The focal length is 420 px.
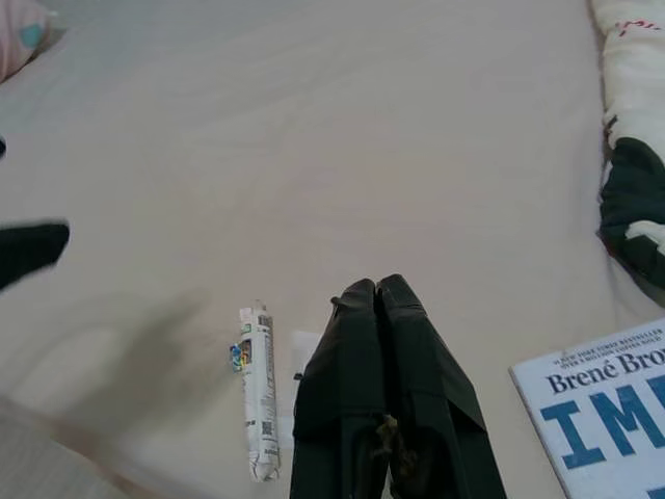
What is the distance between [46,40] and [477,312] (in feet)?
2.993

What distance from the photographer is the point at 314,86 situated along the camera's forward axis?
1.908 feet

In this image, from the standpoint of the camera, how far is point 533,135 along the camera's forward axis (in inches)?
18.23

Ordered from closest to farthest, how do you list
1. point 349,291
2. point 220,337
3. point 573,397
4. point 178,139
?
point 349,291 → point 573,397 → point 220,337 → point 178,139

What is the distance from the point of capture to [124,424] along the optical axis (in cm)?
34.7

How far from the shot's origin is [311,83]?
23.09 inches

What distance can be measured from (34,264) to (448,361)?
0.800 feet

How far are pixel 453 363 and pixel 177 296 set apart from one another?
1.231 feet

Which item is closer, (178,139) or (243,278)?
(243,278)

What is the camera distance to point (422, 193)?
436 millimetres

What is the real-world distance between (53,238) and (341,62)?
483 mm

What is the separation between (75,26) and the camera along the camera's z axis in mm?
825

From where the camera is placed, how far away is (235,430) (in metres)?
0.328

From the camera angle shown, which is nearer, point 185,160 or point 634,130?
point 634,130

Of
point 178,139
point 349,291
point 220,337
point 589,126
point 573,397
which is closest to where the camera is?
point 349,291

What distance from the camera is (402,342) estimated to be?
0.241 feet

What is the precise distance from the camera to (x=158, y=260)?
0.436 meters

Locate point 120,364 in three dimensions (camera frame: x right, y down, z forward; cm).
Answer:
(-19.1, 10.7, 37.6)

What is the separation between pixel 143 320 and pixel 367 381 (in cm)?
38.3

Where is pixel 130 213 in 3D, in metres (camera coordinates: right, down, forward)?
(-0.234, -0.036, 0.485)

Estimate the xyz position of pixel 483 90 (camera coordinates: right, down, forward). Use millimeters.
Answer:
(187, -191, 523)

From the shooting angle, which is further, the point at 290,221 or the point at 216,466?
the point at 290,221

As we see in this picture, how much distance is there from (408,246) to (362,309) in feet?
1.068
